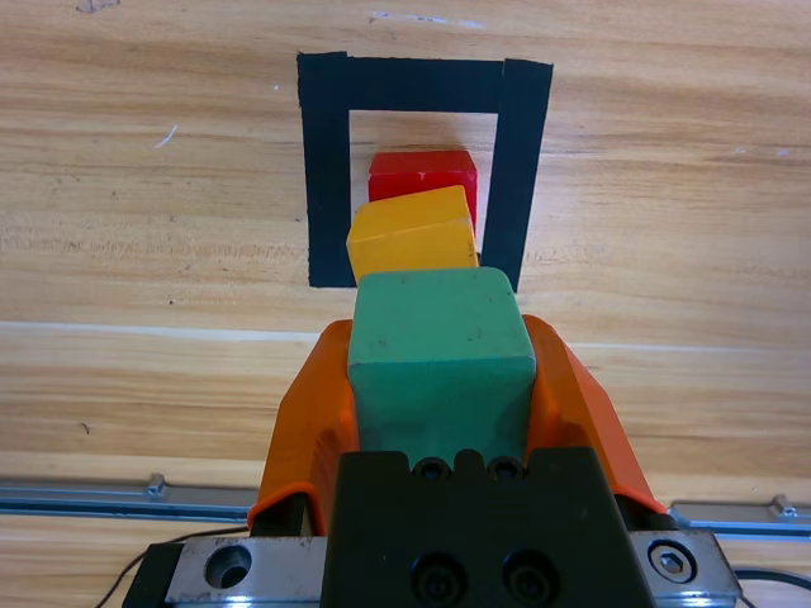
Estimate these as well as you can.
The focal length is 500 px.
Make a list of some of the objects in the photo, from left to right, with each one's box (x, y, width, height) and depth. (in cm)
- metal rail: [0, 475, 257, 49]; 30.1 cm
- black tape square: [298, 52, 254, 238]; 20.3 cm
- yellow block: [347, 186, 131, 96]; 14.8 cm
- red block: [369, 149, 109, 80]; 17.9 cm
- metal rail: [670, 494, 141, 47]; 30.6 cm

